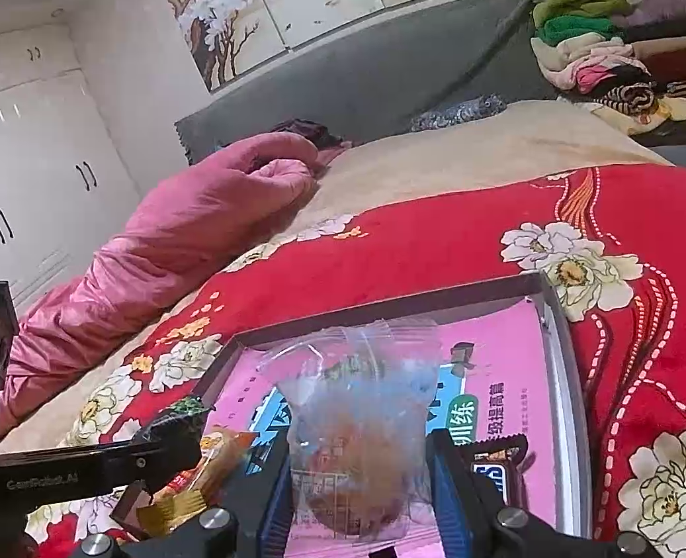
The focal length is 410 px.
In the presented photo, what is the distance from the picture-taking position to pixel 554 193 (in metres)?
0.488

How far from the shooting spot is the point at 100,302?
2.370 ft

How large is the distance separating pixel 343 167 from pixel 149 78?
1.966 metres

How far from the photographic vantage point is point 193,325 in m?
0.548

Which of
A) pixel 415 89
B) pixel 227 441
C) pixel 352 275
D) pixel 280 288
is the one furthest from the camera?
pixel 415 89

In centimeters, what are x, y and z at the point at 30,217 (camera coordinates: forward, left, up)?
(199.9, 197.9, 47.1)

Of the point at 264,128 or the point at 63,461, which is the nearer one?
the point at 63,461

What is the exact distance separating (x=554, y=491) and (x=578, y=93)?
166.6cm

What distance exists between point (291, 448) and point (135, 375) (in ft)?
1.490

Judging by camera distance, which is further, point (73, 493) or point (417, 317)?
point (417, 317)

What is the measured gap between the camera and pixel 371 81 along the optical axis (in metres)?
1.924

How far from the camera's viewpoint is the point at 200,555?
5.8 cm

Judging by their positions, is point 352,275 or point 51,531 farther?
point 352,275

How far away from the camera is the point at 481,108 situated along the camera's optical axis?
1.554m

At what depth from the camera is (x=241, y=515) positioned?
2.93 inches

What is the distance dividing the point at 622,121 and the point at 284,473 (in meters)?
1.565

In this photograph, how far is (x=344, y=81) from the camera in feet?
6.476

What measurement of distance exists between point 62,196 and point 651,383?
9.818ft

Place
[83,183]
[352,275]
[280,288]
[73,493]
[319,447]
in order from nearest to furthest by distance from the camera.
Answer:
[319,447], [73,493], [352,275], [280,288], [83,183]

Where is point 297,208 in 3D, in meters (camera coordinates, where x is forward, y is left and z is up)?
(1.086, 0.123, 0.191)

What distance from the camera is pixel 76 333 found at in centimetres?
68.6

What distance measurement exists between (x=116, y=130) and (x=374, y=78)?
202.4 cm

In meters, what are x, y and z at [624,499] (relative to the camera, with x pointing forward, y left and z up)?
(0.141, -0.138, -0.103)
